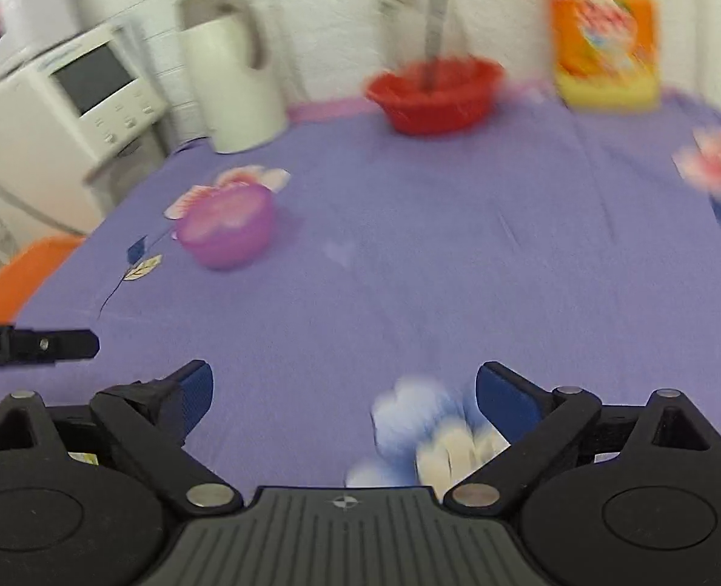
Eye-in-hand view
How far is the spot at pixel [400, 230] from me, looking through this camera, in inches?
15.2 inches, roughly.
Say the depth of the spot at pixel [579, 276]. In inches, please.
Approximately 11.6 inches.
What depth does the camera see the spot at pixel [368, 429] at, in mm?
Looks like 252 millimeters.
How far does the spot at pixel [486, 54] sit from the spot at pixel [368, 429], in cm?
Just about 56.5 centimeters.
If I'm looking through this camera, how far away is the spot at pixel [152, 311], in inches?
Its depth is about 15.1 inches.
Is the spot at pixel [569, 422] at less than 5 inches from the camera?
yes
